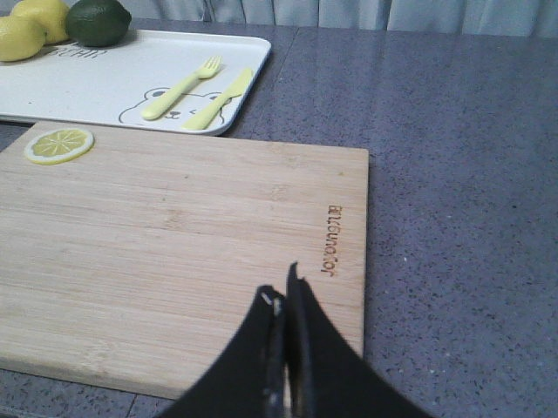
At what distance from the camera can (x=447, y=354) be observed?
25.3 centimetres

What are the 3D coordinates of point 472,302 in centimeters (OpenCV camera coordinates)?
(12.8, 6.7, 28.1)

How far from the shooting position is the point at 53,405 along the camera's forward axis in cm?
23.4

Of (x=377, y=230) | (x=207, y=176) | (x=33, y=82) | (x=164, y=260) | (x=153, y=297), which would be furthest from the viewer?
(x=33, y=82)

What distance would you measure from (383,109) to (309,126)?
0.093 meters

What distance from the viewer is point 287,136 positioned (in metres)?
0.443

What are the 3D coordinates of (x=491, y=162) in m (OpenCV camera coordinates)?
(0.200, -0.034, 0.403)

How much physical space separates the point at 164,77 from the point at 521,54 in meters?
0.489

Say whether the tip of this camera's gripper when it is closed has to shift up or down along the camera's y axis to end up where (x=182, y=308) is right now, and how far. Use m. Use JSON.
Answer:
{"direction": "down", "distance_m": 0.035}

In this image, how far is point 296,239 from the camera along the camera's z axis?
30.3 cm

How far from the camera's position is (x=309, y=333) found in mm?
86

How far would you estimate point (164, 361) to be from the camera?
9.25 inches

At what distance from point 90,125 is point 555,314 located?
417mm

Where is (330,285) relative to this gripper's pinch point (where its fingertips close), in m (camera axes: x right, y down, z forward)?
(0.032, 0.023, 0.156)

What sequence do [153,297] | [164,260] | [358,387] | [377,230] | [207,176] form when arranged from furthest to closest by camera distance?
[207,176], [377,230], [164,260], [153,297], [358,387]

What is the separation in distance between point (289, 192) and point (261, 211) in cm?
3.1

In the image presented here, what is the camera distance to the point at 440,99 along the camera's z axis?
0.502 metres

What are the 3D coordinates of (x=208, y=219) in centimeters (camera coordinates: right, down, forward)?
(-5.0, 1.6, 32.0)

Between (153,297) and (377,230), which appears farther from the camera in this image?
(377,230)

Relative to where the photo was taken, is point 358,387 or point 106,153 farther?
point 106,153

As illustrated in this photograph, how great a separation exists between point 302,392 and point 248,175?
29.9 centimetres

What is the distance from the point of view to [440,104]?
0.491 meters

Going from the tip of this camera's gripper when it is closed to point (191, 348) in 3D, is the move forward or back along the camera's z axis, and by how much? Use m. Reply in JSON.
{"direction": "forward", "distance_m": 0.124}

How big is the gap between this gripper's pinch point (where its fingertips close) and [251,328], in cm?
3.0

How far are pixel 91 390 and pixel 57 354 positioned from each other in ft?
0.091

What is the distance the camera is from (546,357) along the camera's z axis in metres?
0.251

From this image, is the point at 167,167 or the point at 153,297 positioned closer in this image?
the point at 153,297
